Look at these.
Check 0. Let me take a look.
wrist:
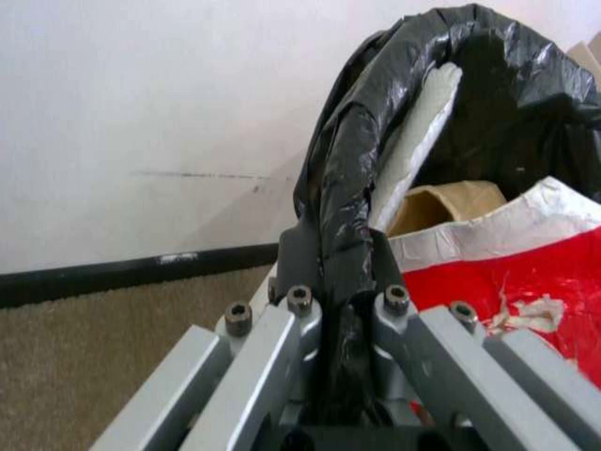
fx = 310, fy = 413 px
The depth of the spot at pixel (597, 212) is 0.112 m.
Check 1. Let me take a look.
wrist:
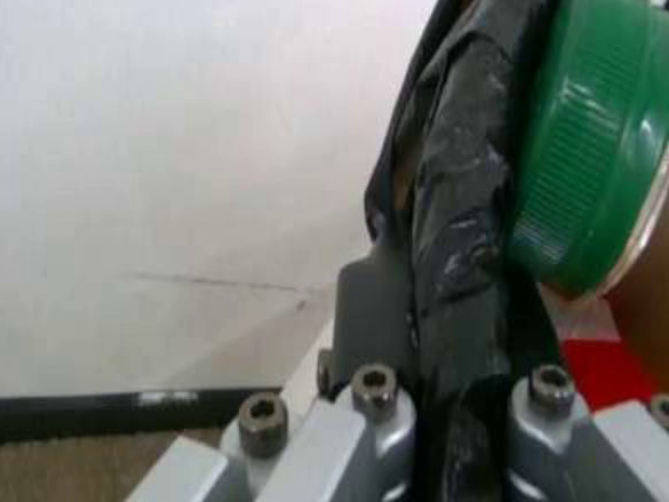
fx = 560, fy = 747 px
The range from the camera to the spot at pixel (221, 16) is 0.286 m.
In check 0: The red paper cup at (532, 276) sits 0.122 m from the camera.
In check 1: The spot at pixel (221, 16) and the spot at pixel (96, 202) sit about 0.127 m from each other.
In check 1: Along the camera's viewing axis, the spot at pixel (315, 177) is 0.388 m out.
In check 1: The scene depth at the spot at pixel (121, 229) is 0.370 m.
